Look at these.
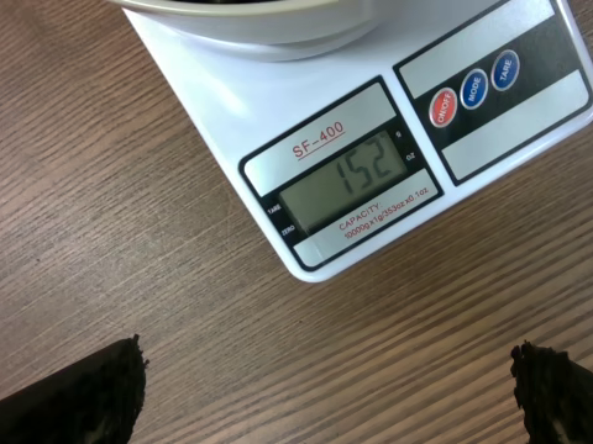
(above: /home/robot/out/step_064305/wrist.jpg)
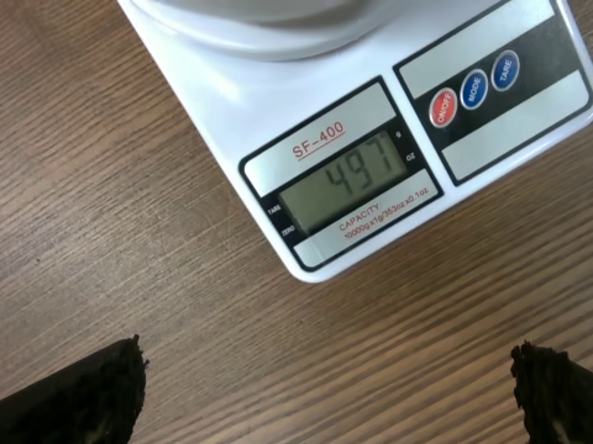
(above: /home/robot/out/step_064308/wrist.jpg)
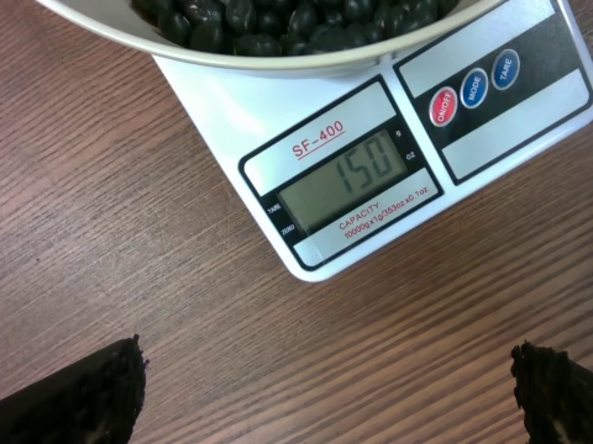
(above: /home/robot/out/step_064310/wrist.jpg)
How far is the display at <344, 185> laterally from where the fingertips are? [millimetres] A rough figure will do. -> right by 3
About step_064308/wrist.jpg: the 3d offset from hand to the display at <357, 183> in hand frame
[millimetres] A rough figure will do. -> right by 8 / up by 14 / forward by 85
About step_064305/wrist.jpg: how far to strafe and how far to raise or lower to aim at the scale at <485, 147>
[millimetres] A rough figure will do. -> right by 61 / up by 27
